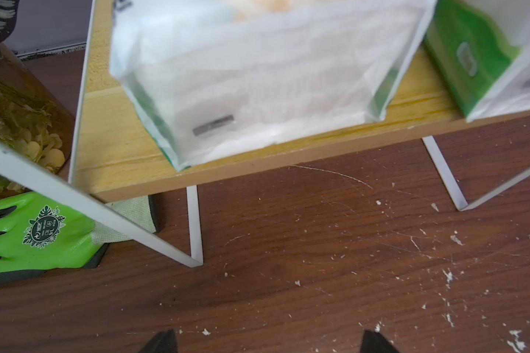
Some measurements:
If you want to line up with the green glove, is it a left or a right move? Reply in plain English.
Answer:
Pretty sure it's left.
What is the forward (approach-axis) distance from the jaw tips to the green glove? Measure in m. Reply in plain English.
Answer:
0.149 m forward.
